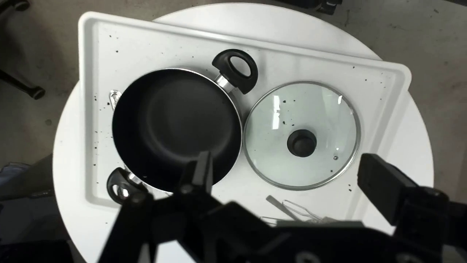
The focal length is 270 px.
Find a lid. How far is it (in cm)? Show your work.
Position in the image: (273, 153)
Edges: (252, 167), (349, 104)
Size in pixels = √((349 − 252)² + (167 − 104)²) = 116 px
Physical size ≈ 24.9 cm
Depth = focal length × physical size ÷ size in pixels = 270 × 24.9 ÷ 116 = 58.0 cm
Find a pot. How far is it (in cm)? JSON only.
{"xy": [182, 113], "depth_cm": 60.6}
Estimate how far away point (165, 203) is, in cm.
11.3
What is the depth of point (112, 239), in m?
0.09
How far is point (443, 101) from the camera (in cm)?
125.8
